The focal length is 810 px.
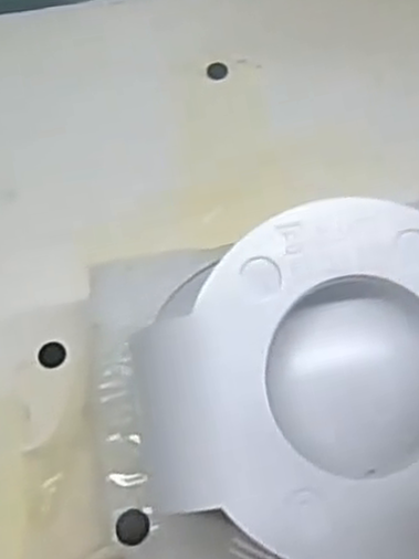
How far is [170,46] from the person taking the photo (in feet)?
1.29

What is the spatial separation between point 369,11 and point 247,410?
0.28 meters

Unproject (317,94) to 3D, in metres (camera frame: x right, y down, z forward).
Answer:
(0.053, -0.091, 0.387)

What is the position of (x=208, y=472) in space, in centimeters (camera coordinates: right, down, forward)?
(0.0, 4.3, 19.6)

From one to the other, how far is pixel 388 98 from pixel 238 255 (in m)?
0.21

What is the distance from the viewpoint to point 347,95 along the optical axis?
0.39m

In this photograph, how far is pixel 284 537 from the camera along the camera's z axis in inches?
7.50

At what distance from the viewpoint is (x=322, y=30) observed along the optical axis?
0.40 metres

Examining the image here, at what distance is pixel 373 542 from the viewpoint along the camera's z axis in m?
0.19

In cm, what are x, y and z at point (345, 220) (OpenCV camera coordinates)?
(3.4, -1.5, 20.3)

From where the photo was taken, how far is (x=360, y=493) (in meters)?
0.20

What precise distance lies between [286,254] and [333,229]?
0.53 inches

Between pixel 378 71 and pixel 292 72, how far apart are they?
44 mm

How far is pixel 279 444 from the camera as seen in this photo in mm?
196

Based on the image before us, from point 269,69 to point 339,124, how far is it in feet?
0.16

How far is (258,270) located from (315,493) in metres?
0.05

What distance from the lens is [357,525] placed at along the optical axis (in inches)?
7.59

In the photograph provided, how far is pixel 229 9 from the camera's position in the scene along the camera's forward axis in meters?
0.41
